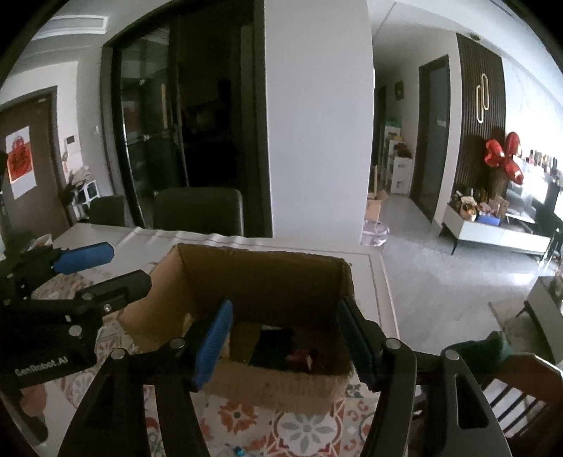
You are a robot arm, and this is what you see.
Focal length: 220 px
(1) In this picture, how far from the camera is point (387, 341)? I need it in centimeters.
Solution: 7.4 centimeters
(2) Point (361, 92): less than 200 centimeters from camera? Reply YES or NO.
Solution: YES
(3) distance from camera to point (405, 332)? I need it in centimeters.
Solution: 107.0 centimeters
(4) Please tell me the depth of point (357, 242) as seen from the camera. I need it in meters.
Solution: 1.410 meters
